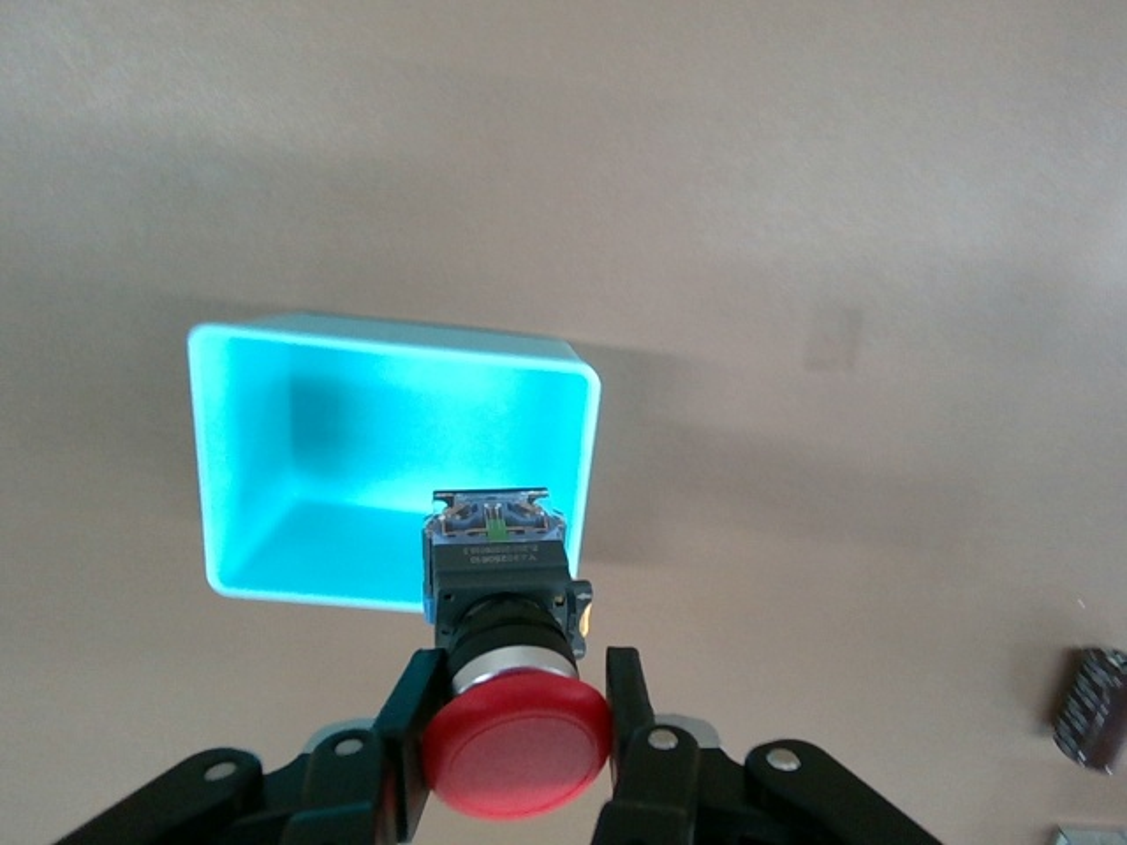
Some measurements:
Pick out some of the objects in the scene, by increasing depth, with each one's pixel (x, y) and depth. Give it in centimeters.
- black cylindrical part: [495, 624], 14.7 cm
- blue plastic bin: [324, 444], 32.6 cm

